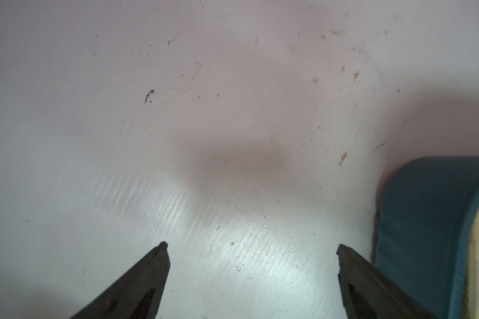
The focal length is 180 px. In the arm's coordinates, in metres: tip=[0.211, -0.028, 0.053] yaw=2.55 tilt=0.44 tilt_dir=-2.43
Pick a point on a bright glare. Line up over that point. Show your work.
Bright glare: pixel (229, 234)
Spot straight below the gripper: (242, 222)
Gap right in the picture ≈ -0.011 m
Gap up in the picture ≈ -0.009 m
Picture right, in the arm's axes = (cos(yaw), sin(yaw)) = (cos(2.55), sin(2.55)) = (-0.830, 0.558)
Picture up, in the arm's axes = (-sin(yaw), cos(yaw)) = (-0.558, -0.830)
Move = gap right × picture right + gap up × picture up = -0.011 × (-0.830, 0.558) + (-0.009) × (-0.558, -0.830) = (0.014, 0.001) m
Goal = tip + move = (0.211, -0.028) + (0.014, 0.001) = (0.225, -0.027) m
Distance to move = √(0.014² + 0.001²) = 0.014 m
Lined up to begin with (within 0.02 m)? 0.014 < 0.02, so yes
